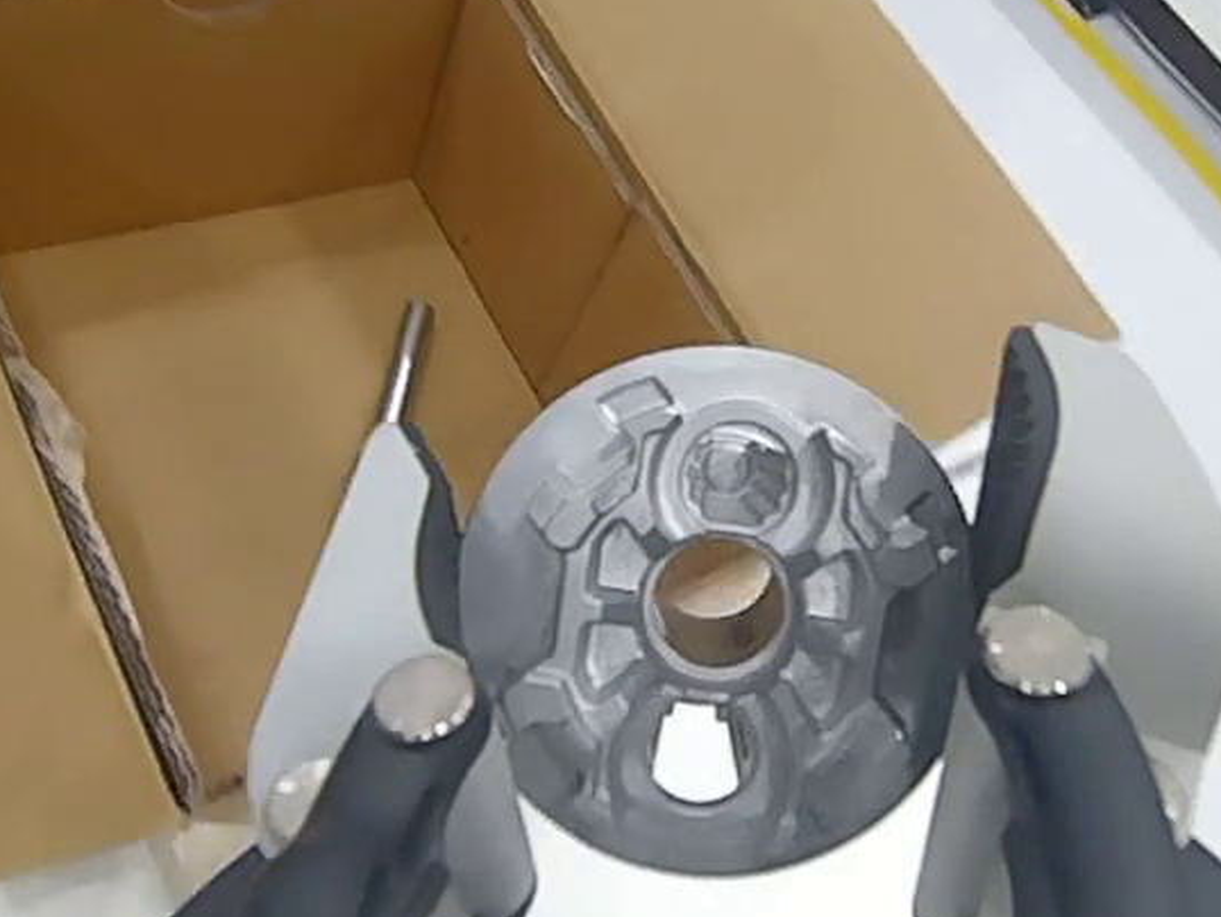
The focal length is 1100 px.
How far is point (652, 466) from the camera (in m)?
0.117
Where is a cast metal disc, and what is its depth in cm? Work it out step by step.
Position in the image: (613, 559)
Endpoints: (717, 346), (717, 877)
Span in pixels = 877 - 346 = 531 px
Physical span: about 5.5 cm
Distance = focal length * physical span / span in pixels = 1100 * 5.5 / 531 = 11.4 cm
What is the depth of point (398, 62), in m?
0.513
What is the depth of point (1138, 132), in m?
2.140
